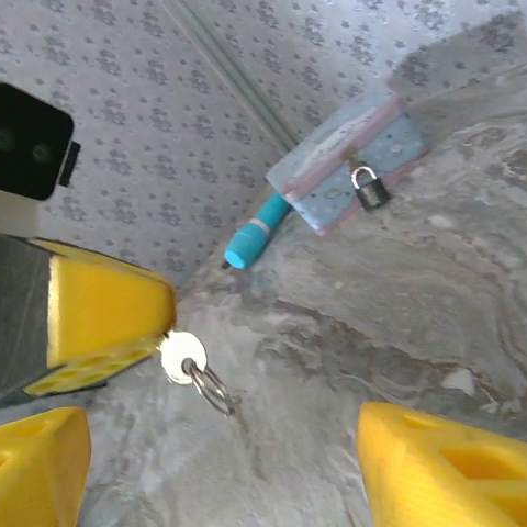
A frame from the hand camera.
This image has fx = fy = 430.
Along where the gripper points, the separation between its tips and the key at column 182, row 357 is four centimetres.
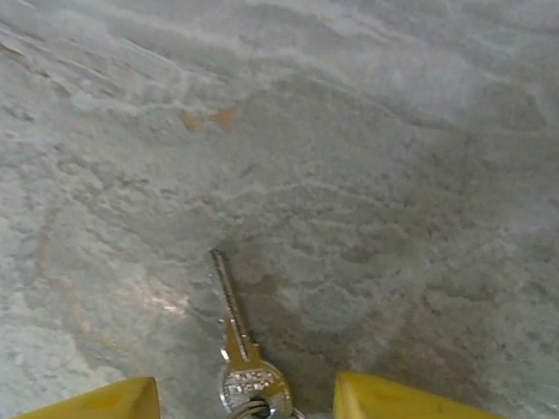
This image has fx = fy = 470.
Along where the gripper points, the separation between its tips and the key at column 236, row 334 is one centimetre.
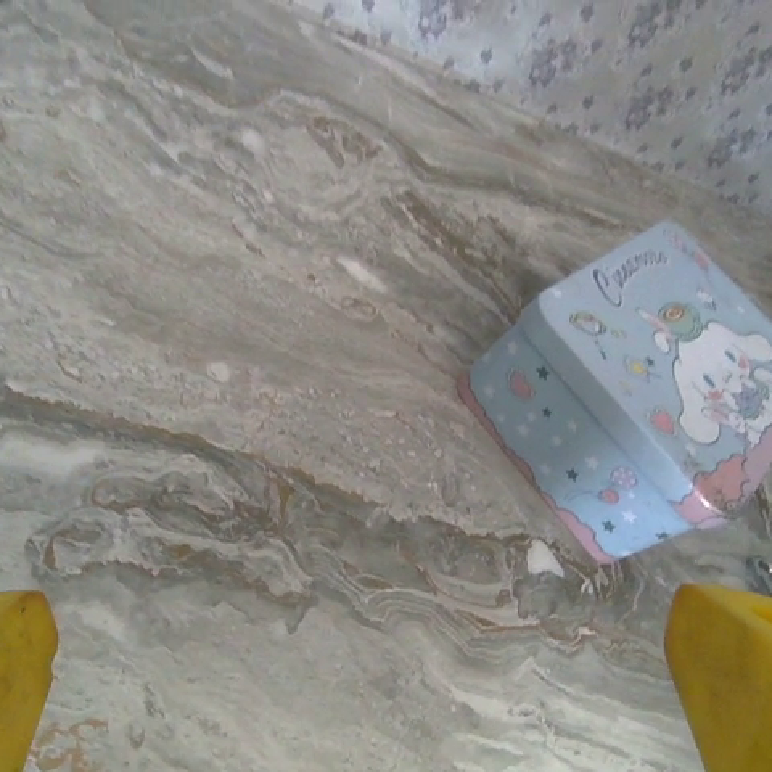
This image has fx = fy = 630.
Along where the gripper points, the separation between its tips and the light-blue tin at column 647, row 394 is nineteen centimetres.
